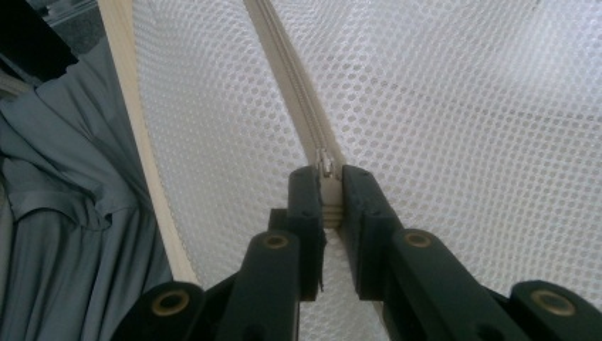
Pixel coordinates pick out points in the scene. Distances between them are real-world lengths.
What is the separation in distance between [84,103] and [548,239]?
342mm

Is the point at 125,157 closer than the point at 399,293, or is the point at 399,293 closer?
the point at 399,293

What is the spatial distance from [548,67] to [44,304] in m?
0.339

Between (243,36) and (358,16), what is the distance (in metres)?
0.059

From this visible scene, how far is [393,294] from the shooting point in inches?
2.78

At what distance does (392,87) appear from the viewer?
133mm

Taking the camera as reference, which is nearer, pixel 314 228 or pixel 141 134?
pixel 314 228

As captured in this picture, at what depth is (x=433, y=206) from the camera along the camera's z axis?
12.6 centimetres

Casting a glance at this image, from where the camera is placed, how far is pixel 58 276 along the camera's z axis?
0.223 metres

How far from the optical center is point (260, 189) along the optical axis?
0.378ft

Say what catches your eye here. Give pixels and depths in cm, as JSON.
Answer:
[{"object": "zip", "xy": [284, 57], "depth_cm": 13.4}]

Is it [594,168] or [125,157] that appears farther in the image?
[125,157]

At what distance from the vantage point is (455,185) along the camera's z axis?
0.434 ft

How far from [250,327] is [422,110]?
119 mm

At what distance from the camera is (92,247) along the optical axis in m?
0.247

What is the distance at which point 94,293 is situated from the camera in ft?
0.732

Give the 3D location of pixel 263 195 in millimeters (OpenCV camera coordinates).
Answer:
(-14, 9, 114)

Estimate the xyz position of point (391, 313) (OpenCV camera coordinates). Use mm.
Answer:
(21, 33, 72)
